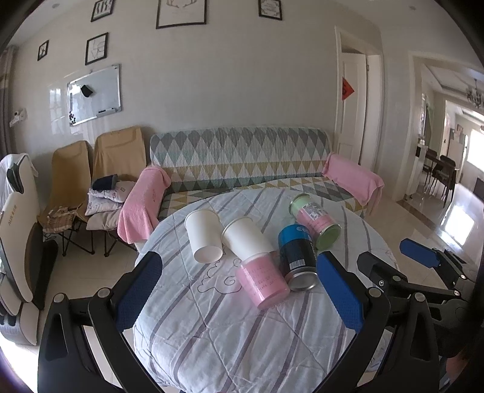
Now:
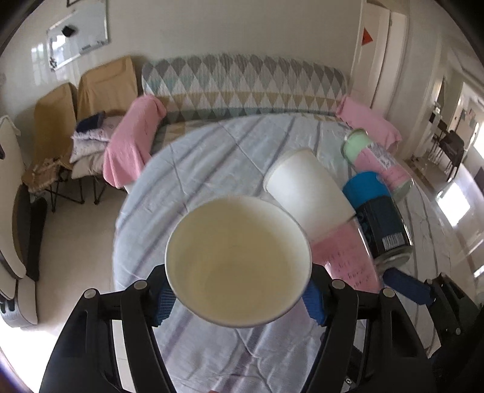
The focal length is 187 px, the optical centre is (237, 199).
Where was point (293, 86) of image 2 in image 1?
[281, 153]
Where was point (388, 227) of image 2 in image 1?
[295, 256]
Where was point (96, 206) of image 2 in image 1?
[105, 257]
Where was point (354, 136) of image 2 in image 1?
[297, 200]
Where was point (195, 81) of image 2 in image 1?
[195, 154]
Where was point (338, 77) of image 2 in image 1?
[322, 138]
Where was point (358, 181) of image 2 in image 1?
[286, 231]
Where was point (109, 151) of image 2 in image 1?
[123, 212]
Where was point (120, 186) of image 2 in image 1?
[131, 243]
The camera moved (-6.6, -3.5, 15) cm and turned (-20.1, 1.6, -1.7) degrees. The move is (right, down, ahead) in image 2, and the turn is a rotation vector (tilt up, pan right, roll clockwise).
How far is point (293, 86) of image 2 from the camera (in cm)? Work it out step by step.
Same point in image 1: (281, 153)
Lens distortion: too large to triangulate
Depth by eye ≈ 113.2 cm
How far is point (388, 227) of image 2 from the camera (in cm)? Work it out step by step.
Same point in image 1: (295, 256)
Lens distortion: too large to triangulate
Depth by eye ≈ 13.5 cm
